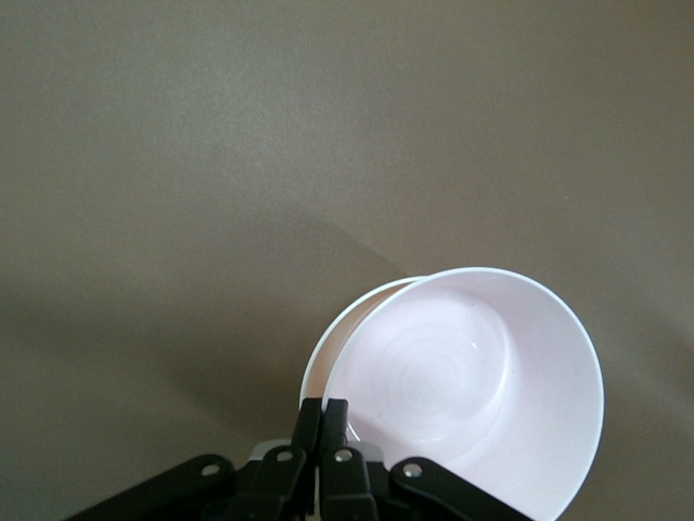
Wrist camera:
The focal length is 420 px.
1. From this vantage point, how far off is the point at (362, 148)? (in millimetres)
222 millimetres.
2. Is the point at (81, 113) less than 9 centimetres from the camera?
No.
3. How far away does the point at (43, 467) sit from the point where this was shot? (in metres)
0.206 metres.
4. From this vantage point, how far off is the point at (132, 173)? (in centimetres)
20.4 centimetres.
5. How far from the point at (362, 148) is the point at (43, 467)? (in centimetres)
22.6 centimetres.
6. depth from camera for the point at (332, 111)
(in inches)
8.6 inches.
